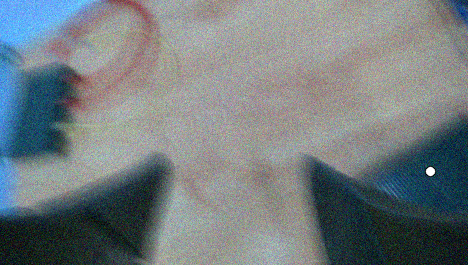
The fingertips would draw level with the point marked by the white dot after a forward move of 3.2 cm.
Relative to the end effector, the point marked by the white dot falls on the right.
